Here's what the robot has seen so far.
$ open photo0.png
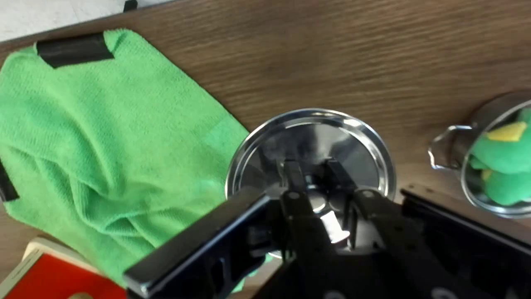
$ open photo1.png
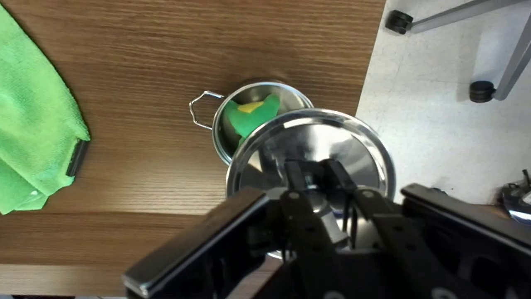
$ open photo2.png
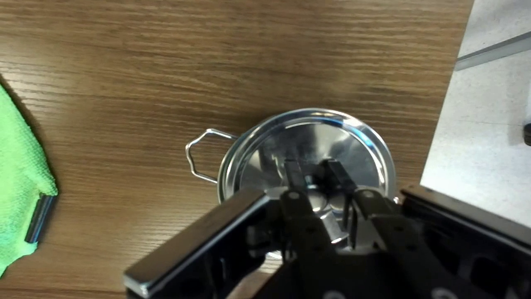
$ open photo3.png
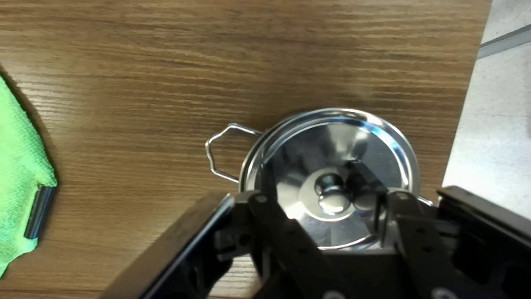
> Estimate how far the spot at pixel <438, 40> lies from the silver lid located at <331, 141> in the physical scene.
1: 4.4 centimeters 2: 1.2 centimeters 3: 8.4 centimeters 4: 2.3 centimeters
3
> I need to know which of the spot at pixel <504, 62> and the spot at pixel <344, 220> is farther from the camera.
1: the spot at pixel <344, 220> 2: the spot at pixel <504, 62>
2
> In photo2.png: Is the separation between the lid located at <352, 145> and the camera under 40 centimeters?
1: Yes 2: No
1
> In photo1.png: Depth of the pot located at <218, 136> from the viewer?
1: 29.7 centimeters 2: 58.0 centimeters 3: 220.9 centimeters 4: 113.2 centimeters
1
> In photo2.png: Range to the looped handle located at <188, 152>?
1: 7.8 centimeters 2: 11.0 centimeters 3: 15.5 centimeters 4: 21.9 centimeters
4
